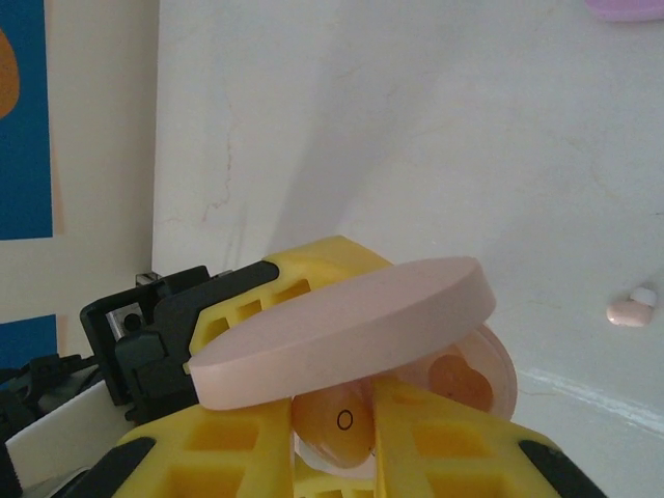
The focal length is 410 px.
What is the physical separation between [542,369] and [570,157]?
146mm

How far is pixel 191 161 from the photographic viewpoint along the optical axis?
22.22 inches

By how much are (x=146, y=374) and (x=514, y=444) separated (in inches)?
4.15

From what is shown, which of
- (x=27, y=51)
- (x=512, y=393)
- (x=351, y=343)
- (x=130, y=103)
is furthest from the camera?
(x=130, y=103)

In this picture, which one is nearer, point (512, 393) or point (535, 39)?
point (512, 393)

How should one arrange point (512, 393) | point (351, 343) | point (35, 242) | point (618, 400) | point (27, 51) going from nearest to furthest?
point (351, 343) < point (512, 393) < point (618, 400) < point (27, 51) < point (35, 242)

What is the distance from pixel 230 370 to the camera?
0.070m

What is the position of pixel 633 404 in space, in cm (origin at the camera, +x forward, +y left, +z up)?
(25.0, -18.8, -9.6)

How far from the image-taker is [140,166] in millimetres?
674

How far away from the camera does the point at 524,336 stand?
0.950 feet

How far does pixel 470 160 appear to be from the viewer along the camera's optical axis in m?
0.304

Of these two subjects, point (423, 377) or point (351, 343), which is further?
point (423, 377)

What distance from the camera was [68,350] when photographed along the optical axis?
65.9 cm

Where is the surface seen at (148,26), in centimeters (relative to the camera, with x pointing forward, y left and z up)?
(63.2, 28.4, 34.9)

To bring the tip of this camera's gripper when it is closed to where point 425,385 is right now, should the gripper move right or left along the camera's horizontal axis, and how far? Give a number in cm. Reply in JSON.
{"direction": "right", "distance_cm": 2.1}

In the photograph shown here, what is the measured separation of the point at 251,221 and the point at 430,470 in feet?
1.472

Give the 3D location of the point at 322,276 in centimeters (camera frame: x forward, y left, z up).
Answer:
(10.4, 0.2, -0.7)

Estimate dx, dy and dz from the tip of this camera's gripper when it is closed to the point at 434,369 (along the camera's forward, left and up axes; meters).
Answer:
(0.001, -0.023, 0.006)

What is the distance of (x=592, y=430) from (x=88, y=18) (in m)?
0.749

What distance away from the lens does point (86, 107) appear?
59.6cm

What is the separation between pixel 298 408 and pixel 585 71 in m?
0.276

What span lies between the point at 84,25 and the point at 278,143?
0.377m

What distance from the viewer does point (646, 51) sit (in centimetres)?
23.0

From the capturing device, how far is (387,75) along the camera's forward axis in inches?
13.59

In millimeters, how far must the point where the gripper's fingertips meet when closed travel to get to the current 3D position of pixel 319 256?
34

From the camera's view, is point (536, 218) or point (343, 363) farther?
point (536, 218)

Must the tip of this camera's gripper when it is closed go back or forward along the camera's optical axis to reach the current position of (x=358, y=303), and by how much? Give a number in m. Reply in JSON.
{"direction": "back", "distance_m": 0.021}
